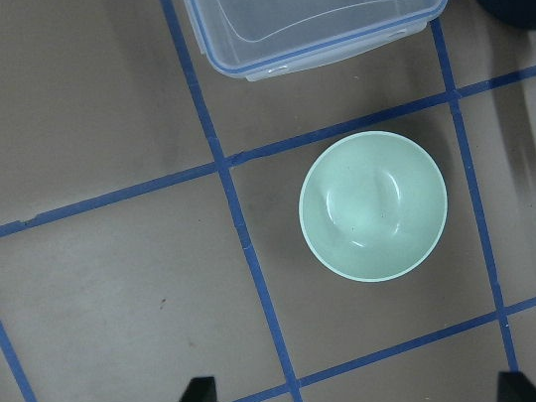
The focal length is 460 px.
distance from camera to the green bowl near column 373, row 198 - 458 millimeters
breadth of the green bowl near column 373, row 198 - 135 millimeters
